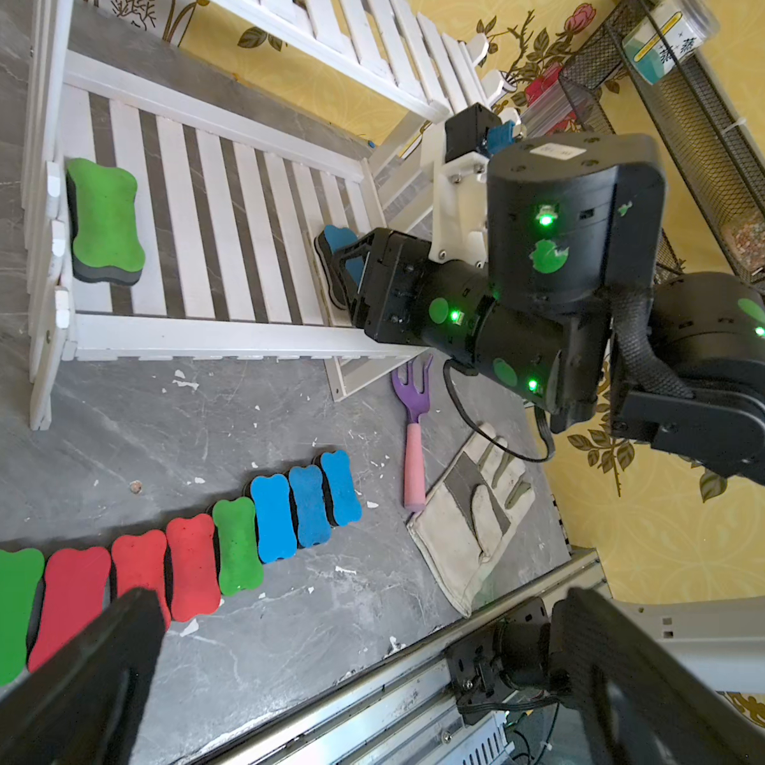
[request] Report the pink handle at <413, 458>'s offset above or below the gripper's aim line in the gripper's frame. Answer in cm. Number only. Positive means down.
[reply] 24.4
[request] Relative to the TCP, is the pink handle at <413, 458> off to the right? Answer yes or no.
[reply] Yes.
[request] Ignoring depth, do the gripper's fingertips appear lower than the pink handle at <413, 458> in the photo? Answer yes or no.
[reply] Yes.
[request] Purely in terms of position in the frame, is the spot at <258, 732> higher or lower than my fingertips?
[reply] Lower.
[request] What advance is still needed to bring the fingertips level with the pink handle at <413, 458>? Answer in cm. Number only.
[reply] 36.8
